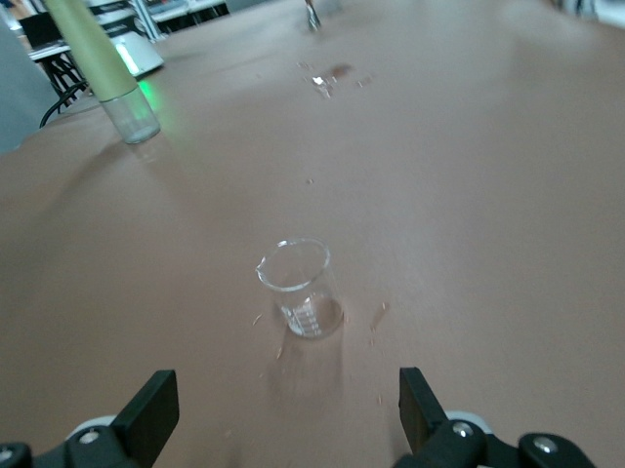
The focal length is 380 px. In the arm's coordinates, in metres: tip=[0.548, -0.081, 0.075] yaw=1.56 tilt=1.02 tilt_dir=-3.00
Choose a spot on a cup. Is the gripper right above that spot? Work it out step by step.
Cup: at (296, 272)
Spot straight below the gripper: (330, 449)
Gap right in the image ≈ -0.023 m
Gap up in the image ≈ 0.148 m
Image right, in the arm's axes = (cos(yaw), sin(yaw)) = (cos(1.56), sin(1.56)) = (0.011, 1.000)
Image up, in the arm's axes = (-sin(yaw), cos(yaw)) = (-1.000, 0.011)
Move = gap right · image right + gap up · image up = -0.023 · (0.011, 1.000) + 0.148 · (-1.000, 0.011) = (-0.148, -0.021) m
Target = tip + move = (0.548, -0.081) + (-0.148, -0.021) = (0.400, -0.102) m
Length of the move = √((-0.148)² + (-0.021)²) = 0.149 m
Lined up (within 0.02 m)? 0.149 ≥ 0.02, so no
